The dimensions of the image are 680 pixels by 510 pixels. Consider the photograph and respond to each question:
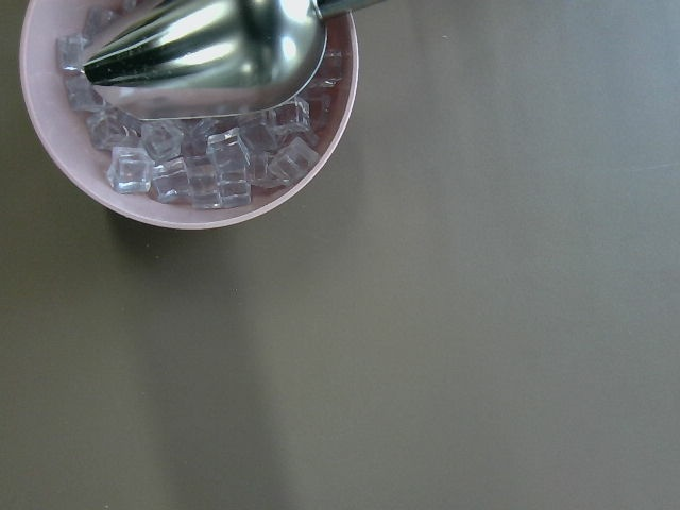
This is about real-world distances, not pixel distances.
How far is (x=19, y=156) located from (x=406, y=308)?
325 millimetres

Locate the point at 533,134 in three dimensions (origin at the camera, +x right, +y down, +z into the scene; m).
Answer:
(0.155, -0.096, 0.395)

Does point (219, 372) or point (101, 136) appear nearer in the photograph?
point (101, 136)

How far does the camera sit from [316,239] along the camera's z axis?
391 mm

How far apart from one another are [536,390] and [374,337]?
0.139 meters

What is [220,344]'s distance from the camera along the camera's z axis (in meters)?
0.390

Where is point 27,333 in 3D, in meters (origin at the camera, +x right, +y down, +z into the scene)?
(-0.246, 0.062, 0.383)

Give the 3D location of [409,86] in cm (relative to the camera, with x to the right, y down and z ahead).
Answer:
(5.4, -13.3, 39.1)

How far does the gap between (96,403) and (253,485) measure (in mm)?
140

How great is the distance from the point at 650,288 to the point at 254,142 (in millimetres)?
336

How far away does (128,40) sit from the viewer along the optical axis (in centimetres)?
29.0

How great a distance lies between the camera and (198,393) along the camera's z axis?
0.390 metres

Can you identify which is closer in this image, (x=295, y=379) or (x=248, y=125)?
(x=248, y=125)

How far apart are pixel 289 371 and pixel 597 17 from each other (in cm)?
37.8

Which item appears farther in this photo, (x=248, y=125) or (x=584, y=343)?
(x=584, y=343)

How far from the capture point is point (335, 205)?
0.391 m

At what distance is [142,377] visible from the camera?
0.388 m

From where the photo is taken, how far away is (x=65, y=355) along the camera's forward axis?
0.385 metres

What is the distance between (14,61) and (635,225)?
510 millimetres

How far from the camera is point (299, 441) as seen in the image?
0.394m

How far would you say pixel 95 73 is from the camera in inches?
11.72
